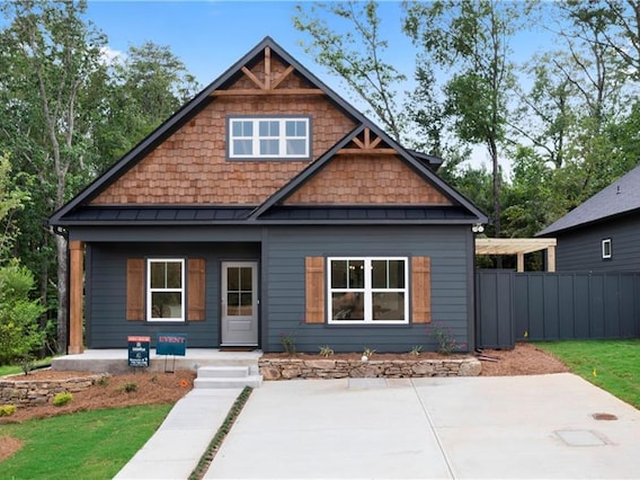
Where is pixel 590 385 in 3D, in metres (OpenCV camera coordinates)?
(4.39, 2.37, 9.35)

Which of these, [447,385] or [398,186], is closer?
[447,385]

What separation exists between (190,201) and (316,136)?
10.3 feet

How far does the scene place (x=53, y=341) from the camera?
2702 centimetres

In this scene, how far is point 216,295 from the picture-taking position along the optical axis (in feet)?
41.6

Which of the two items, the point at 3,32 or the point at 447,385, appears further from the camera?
the point at 3,32

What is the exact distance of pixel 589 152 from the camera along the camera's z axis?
25870 millimetres

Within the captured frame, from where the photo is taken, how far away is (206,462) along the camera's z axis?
247 inches

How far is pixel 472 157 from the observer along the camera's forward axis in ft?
96.1

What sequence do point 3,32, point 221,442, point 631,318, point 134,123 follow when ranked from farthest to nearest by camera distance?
point 134,123, point 3,32, point 631,318, point 221,442

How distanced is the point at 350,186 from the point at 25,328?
1384 cm

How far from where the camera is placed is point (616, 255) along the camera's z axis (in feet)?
56.3

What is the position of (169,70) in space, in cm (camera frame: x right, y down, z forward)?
(-829, -934, 3165)

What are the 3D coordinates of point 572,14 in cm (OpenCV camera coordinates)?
(1279, -1142, 2917)

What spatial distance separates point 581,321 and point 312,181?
743cm

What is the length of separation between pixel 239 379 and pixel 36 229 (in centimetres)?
1864

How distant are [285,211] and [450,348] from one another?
4278 millimetres

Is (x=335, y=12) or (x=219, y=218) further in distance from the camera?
(x=335, y=12)

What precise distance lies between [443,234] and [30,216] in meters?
20.0

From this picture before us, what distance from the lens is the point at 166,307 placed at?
12613mm

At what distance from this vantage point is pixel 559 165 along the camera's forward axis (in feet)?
98.0

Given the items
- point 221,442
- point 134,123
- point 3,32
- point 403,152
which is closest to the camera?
point 221,442

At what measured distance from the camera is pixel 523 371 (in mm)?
10671
